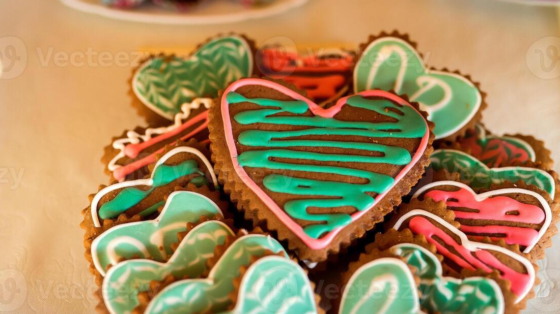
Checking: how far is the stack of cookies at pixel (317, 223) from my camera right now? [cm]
32

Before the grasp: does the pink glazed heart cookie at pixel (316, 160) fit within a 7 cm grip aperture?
no

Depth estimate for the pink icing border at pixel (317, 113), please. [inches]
14

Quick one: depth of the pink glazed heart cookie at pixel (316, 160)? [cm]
33

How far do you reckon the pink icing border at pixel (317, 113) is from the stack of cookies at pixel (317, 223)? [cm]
5

